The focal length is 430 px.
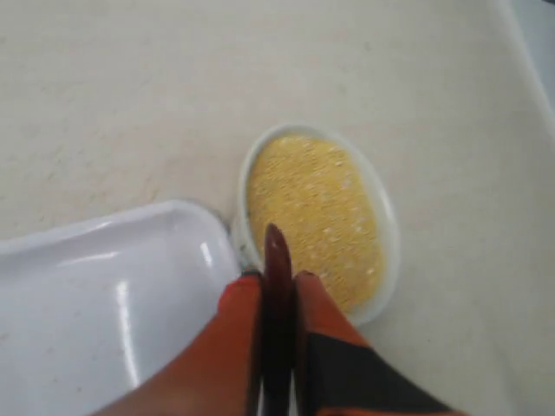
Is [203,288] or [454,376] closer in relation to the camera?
[203,288]

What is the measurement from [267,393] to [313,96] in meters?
0.290

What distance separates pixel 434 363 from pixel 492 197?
23.7 cm

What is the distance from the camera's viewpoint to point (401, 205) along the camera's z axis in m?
0.390

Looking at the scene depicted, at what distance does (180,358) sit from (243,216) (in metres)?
0.142

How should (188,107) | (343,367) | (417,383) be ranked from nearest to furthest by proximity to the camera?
(343,367)
(188,107)
(417,383)

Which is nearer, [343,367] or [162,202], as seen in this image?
[343,367]

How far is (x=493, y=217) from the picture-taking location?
488 mm

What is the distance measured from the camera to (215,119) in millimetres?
291

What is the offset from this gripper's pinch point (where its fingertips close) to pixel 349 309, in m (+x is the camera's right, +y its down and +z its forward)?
(0.041, 0.039, 0.130)

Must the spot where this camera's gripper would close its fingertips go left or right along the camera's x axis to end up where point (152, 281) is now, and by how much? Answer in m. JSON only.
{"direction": "left", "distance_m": 0.067}

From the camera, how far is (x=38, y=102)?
0.731ft

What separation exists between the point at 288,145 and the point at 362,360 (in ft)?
0.625

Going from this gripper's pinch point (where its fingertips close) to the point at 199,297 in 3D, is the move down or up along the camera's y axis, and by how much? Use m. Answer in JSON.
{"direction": "down", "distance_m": 0.030}

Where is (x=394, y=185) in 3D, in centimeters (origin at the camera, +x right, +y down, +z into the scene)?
(10.9, -0.3, 39.3)

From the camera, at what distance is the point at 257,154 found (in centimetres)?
23.7

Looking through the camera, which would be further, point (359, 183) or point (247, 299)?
point (359, 183)

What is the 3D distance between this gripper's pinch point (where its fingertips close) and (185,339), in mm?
130

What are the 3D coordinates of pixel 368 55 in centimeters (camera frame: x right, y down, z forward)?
(9.3, -13.5, 43.5)

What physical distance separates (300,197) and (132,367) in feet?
0.418

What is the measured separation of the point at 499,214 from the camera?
498 millimetres

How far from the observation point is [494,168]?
1.734ft

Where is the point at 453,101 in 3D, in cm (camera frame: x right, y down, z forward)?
(21.3, -10.5, 51.7)

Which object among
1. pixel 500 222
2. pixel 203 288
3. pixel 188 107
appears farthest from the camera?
pixel 500 222

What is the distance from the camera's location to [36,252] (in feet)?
0.639

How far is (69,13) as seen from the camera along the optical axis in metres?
0.249

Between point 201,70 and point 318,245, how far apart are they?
145mm
